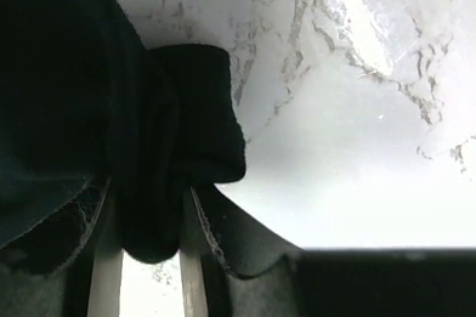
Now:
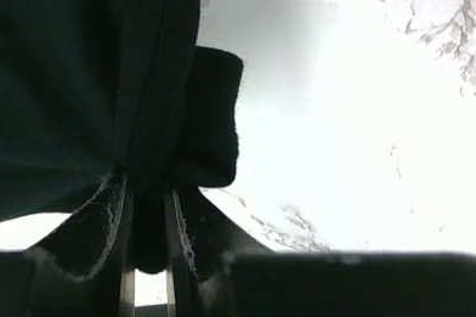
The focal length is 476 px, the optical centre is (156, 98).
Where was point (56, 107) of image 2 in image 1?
hidden
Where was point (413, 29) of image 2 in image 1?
out of view
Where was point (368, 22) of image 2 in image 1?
[441, 180]
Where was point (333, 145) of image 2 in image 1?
hidden
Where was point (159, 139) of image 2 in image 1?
moved
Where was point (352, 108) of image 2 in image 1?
hidden
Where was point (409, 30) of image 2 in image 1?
out of view
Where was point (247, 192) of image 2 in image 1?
out of view
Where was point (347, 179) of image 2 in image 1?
out of view
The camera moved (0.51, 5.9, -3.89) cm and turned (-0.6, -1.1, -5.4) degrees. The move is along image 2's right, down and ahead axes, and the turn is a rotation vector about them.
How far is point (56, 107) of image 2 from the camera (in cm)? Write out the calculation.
Match in image 1: hidden, so can't triangulate
Estimated depth ≈ 20.7 cm
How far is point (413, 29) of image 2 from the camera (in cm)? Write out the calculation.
Match in image 1: out of view, so can't triangulate
Estimated depth ≈ 17.3 cm
